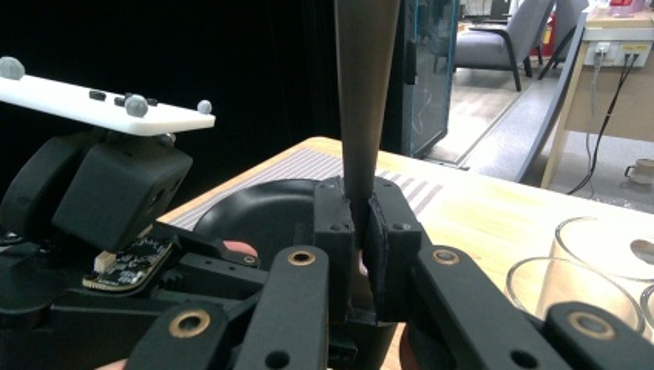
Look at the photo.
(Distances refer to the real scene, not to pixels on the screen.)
point 315,136–point 96,230 distance - 1.64 m
camera distance point 315,136 minus point 96,230 - 1.62 m
point 253,153 vs point 201,79 nearer - point 201,79
straight-line distance point 514,150 to point 623,34 - 0.90 m
point 548,100 to point 253,153 straight line - 2.48 m
lens-to-point 514,150 distance - 1.99 m
